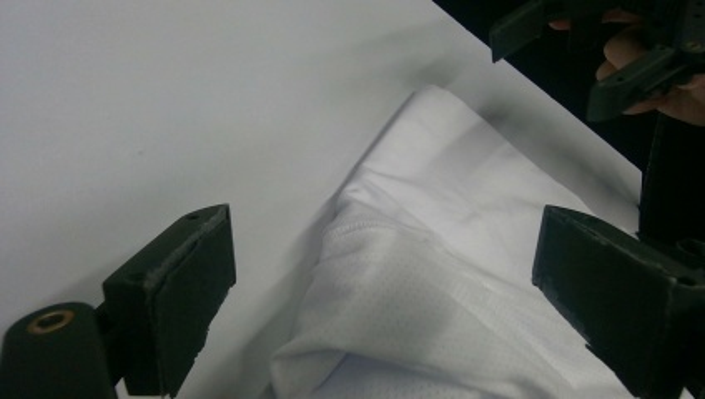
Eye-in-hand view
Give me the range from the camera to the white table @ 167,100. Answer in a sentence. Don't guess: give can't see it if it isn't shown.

It's 16.3 cm away.

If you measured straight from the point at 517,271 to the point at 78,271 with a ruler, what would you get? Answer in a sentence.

My estimate is 20.1 cm.

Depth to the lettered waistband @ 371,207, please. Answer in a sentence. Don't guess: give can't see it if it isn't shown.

can't see it

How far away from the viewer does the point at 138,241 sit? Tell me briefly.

12.2 cm from the camera.

